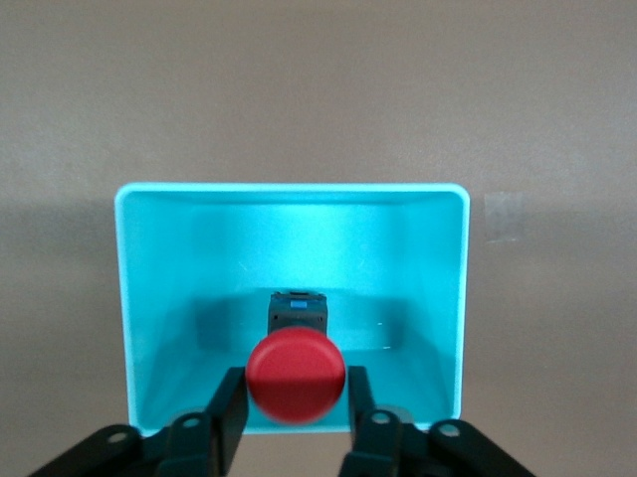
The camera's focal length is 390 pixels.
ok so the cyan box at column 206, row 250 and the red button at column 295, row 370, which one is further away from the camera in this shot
Of the two, the cyan box at column 206, row 250 and the red button at column 295, row 370, the farther is the cyan box.
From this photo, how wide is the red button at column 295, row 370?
The physical width of the red button at column 295, row 370 comes out to 3.6 cm.
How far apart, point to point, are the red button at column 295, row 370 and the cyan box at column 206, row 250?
The red button at column 295, row 370 and the cyan box at column 206, row 250 sit about 10.9 cm from each other.
